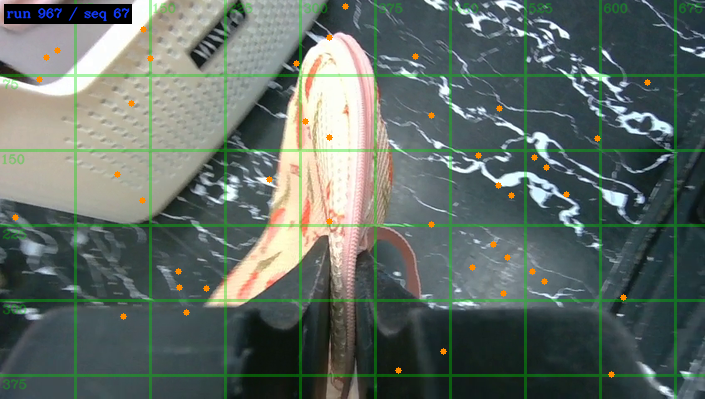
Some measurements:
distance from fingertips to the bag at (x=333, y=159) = 4 cm
